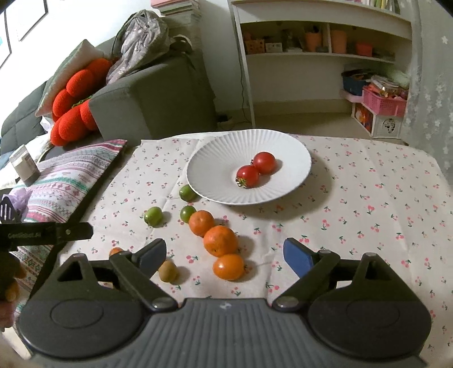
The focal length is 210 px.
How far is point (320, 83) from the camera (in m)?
1.148
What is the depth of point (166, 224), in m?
0.335
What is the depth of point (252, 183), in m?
0.339
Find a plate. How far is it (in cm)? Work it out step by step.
Pixel: (294, 147)
Edges: (186, 172), (311, 162)
Span in the image = √((311 - 186)² + (172 - 162)²) = 125 px
Real span ≈ 20.9 cm
Depth = focal length · real span / span in the image = 210 · 20.9 / 125 = 35.1 cm
